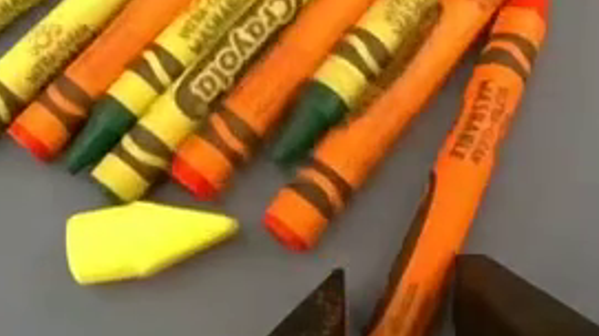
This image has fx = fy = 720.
What's the distance from my viewpoint to the spot at pixel (116,54) (centimetres)? A rough figure will do. 12 cm
distance from camera to the spot at pixel (173,74) (centimetres)? A rough figure will do. 11 cm
Checking: how far is the spot at pixel (465,142) from my camera right now (centimetres)? A rough figure will do. 11 cm
What's the range from the camera to the spot at pixel (445,54) (centimetres)? A rough figure will do. 11 cm
Distance of the spot at pixel (200,16) from the lens (centimetres)? A rough figure will do. 12 cm
What is the distance between the camera and the spot at pixel (184,239) (centimetres)? A rough figure will do. 10 cm
How far is the spot at pixel (102,204) from where the picture was taken (centimetres)? A rough figure will do. 11 cm
